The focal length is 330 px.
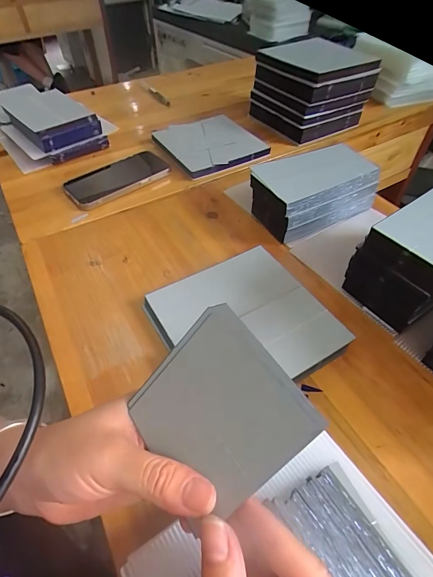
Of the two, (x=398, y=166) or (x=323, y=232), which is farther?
(x=398, y=166)

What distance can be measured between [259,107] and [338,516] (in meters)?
0.674

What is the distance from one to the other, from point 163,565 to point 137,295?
0.798 feet

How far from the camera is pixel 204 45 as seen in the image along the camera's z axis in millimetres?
1630

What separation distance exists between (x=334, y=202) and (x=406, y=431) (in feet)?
0.896

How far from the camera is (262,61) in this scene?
595 millimetres

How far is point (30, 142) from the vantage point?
55.5cm

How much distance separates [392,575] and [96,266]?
0.384 meters

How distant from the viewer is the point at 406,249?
0.909 feet

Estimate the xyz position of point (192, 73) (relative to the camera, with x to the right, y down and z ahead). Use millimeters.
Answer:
(-63, -559, 850)

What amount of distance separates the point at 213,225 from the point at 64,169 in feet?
0.988

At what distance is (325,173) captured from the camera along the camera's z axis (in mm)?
452

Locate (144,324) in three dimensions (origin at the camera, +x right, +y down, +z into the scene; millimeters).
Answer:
(-77, 39, 350)

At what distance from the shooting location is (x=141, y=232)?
447 mm

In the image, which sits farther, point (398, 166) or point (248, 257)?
point (398, 166)

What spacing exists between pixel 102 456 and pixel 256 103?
0.677 metres

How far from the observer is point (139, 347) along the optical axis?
0.331 meters

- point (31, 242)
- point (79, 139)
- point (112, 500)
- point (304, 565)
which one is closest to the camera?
point (304, 565)

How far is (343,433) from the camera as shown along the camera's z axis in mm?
279

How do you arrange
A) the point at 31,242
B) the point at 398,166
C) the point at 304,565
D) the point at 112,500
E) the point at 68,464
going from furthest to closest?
the point at 398,166, the point at 31,242, the point at 112,500, the point at 68,464, the point at 304,565

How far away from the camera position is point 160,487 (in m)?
0.153

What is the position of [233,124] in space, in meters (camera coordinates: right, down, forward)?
(0.033, -0.315, 0.630)
